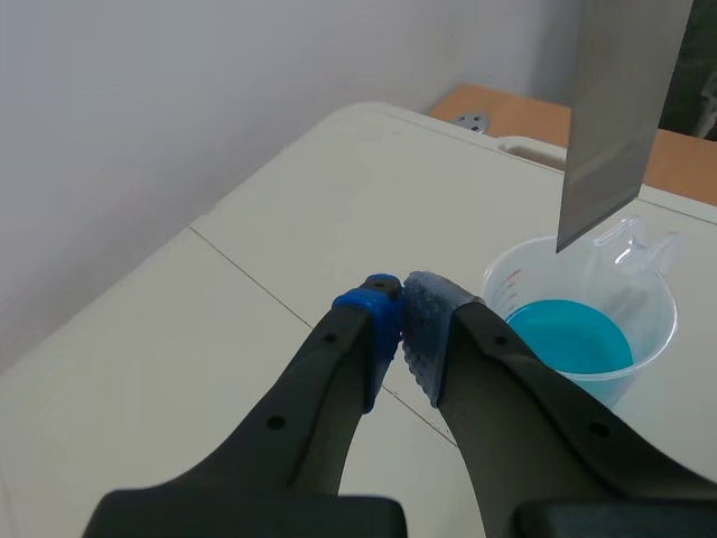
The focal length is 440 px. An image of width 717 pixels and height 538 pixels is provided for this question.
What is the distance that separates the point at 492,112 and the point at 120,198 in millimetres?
661

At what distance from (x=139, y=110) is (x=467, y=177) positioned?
15.59 inches

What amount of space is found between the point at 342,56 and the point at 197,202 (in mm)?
314

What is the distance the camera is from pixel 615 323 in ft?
0.869

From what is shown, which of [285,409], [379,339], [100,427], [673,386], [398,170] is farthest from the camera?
[398,170]

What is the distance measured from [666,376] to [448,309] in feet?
0.838

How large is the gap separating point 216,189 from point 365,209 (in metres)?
0.304

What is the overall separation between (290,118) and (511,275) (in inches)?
19.99

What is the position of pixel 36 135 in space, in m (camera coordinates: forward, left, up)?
(0.463, 0.346, 0.152)

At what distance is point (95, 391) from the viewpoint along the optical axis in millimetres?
374

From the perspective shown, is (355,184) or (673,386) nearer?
(673,386)

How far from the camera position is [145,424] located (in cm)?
34.3

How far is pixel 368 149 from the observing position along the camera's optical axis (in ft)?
1.594

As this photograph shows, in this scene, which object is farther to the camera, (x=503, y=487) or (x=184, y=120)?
(x=184, y=120)

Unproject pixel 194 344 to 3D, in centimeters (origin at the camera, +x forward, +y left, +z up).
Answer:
(37.9, 14.5, -5.8)

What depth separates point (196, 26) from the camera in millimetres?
527

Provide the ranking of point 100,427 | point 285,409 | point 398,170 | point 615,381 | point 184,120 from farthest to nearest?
point 184,120
point 398,170
point 100,427
point 615,381
point 285,409

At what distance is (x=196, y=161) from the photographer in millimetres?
600

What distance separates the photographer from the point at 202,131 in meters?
0.586

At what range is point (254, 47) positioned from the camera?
1.922 ft

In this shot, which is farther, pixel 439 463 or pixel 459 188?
pixel 459 188

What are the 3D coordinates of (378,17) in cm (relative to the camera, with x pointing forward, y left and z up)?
(69.3, -2.5, 41.2)

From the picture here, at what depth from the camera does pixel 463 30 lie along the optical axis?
2.731 feet
